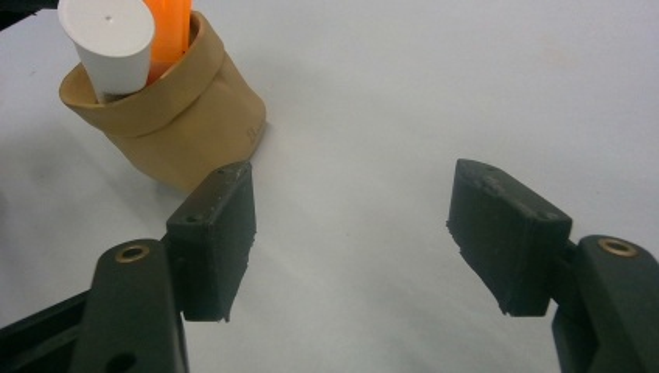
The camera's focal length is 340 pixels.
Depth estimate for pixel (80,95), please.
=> 16.5 cm
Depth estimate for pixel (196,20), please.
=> 16.7 cm
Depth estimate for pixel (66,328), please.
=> 6.2 cm
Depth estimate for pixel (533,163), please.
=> 17.1 cm
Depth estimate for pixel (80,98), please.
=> 16.3 cm
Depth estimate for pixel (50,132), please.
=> 27.5 cm
